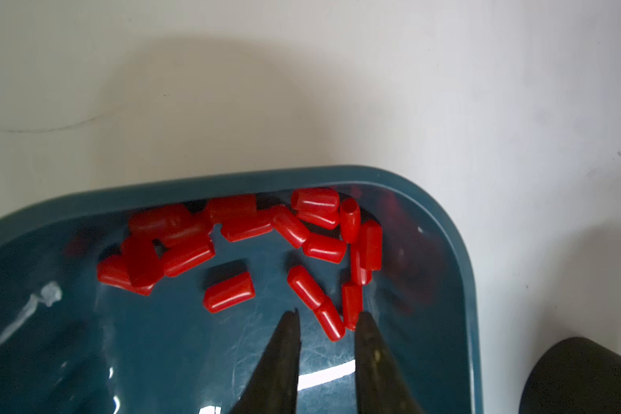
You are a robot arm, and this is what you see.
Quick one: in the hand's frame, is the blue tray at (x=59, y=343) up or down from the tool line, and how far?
16 mm down.
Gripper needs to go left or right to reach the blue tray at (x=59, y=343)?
Left, that's it.
